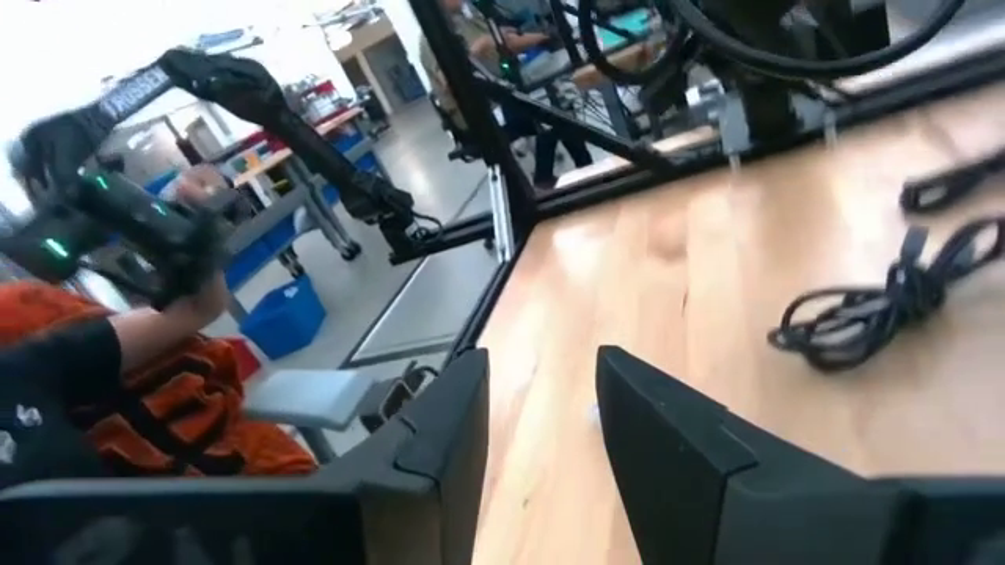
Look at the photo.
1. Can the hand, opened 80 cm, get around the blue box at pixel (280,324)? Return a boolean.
true
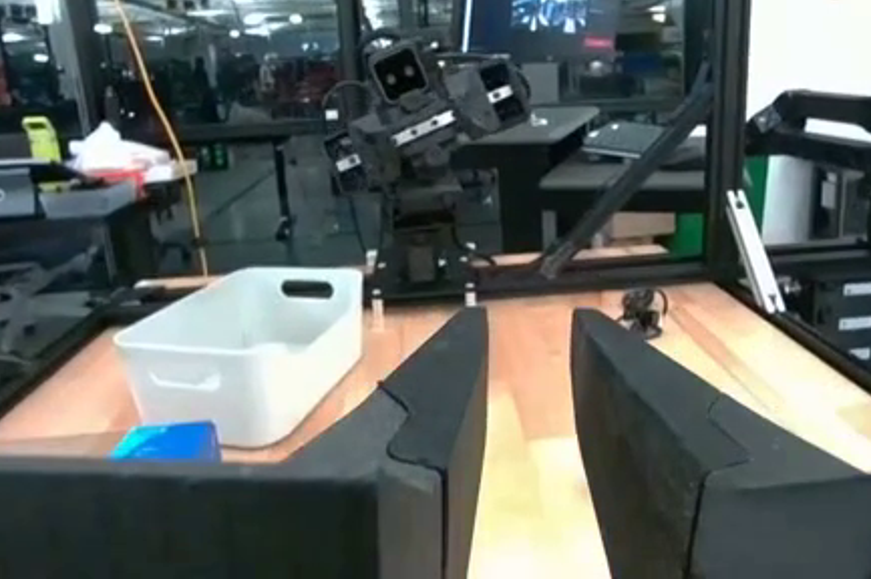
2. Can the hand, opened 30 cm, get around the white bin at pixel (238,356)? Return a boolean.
true
